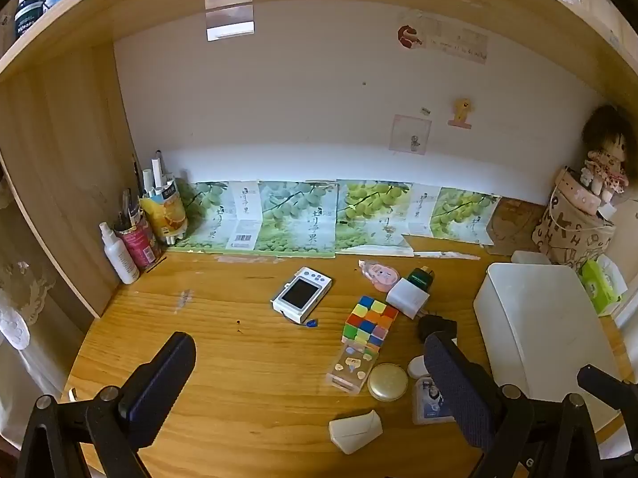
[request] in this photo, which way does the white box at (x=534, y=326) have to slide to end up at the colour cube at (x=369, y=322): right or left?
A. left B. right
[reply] A
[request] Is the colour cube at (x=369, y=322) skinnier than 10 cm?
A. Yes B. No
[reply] A
